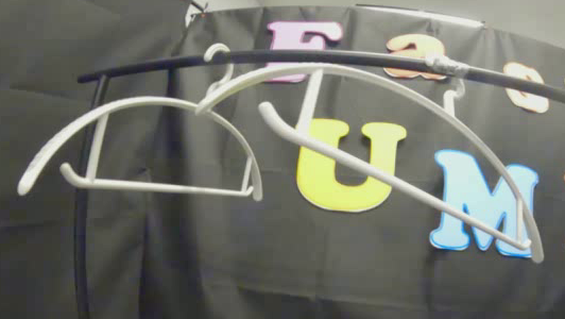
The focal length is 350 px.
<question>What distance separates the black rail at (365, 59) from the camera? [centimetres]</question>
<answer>34.8</answer>
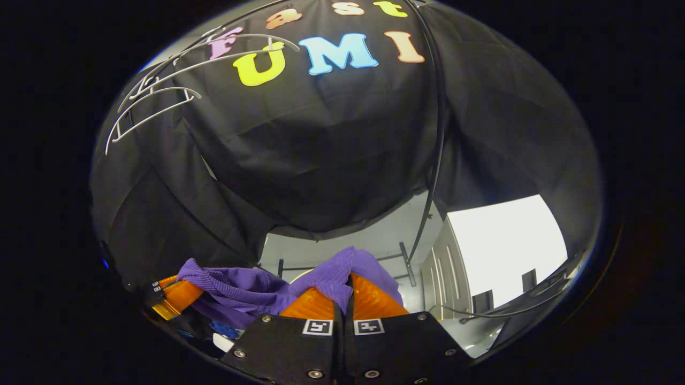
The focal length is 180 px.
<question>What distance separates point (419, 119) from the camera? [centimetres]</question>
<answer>81.0</answer>
